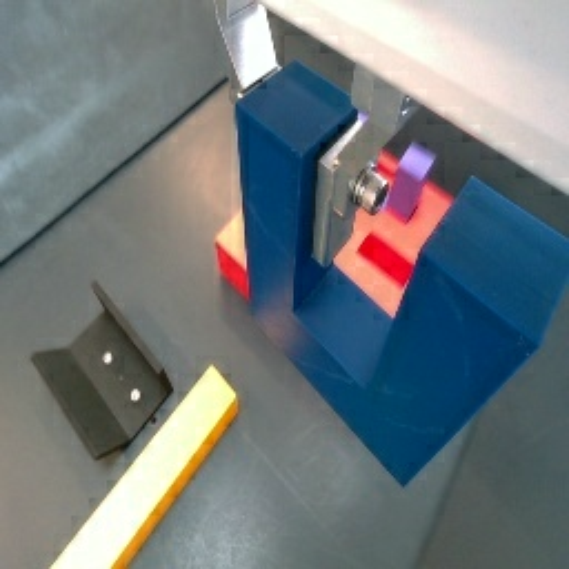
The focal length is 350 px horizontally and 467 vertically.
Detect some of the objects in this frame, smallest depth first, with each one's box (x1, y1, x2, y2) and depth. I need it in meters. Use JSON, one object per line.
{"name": "yellow rectangular bar", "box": [51, 367, 238, 569], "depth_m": 0.295}
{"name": "black metal bracket", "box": [31, 282, 173, 458], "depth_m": 0.383}
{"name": "purple block", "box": [387, 142, 436, 222], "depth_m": 0.386}
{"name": "red block with slots", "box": [216, 151, 451, 318], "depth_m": 0.421}

